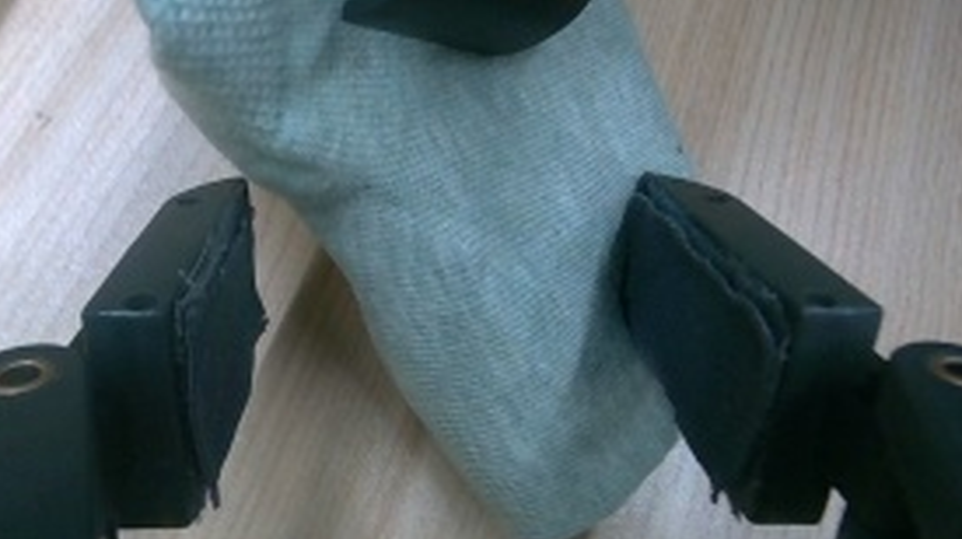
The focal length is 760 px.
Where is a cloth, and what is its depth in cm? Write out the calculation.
Location: (453, 162)
Edge pixels: (330, 249), (628, 22)
Size in the image = sqrt((628 - 330)**2 + (249 - 22)**2) = 375 px
Real size ~ 4.7 cm
Depth = focal length * real size / size in the image = 760 * 4.7 / 375 = 9.5 cm
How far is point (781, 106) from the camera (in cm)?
13.0
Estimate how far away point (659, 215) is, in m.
0.089
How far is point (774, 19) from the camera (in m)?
0.136
